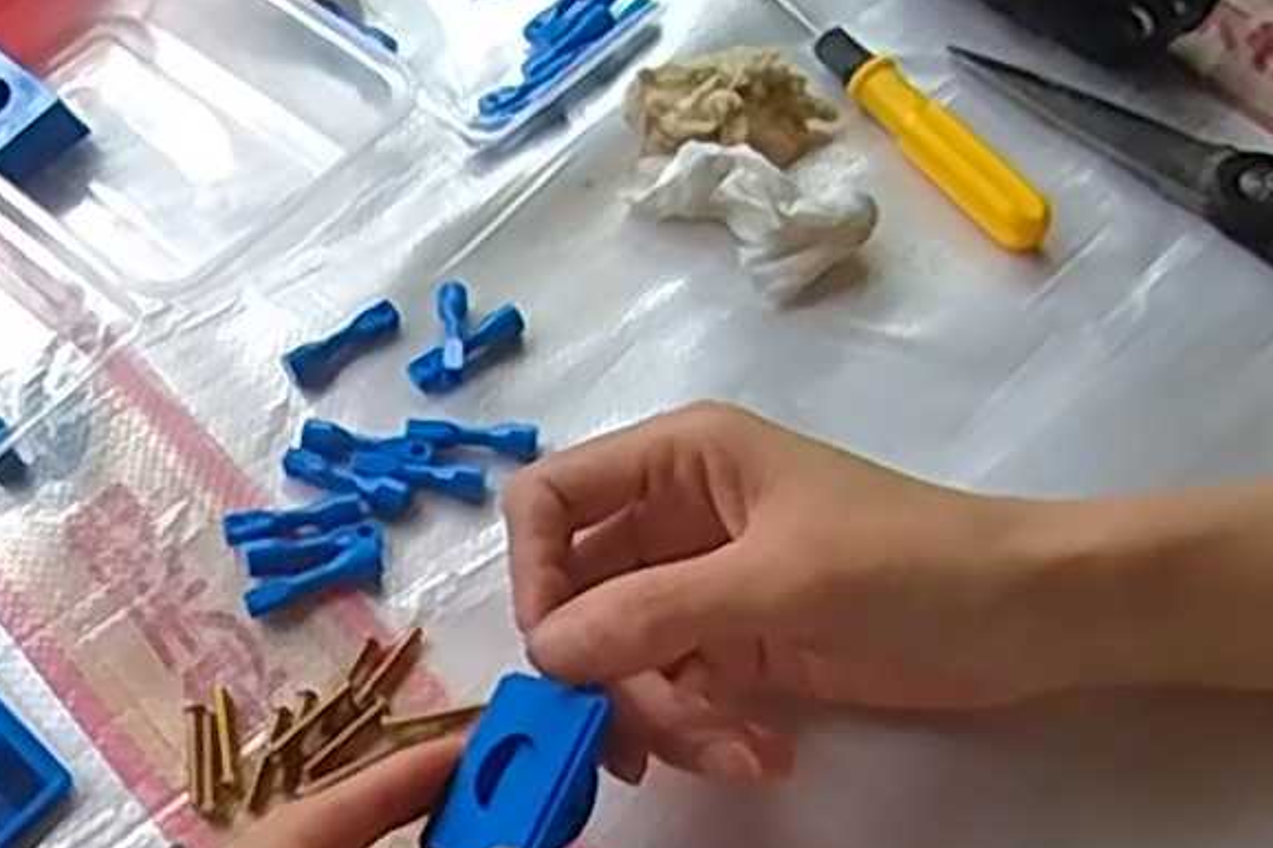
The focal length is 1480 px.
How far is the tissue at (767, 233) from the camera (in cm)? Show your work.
Edge pixels: (643, 161), (827, 278)
Actual span ≈ 6.6 cm
Span in the image = √((827 − 643)² + (278 − 161)²) = 218 px
Depth = focal length × actual span ÷ span in the image = 1480 × 6.6 ÷ 218 = 44.8 cm
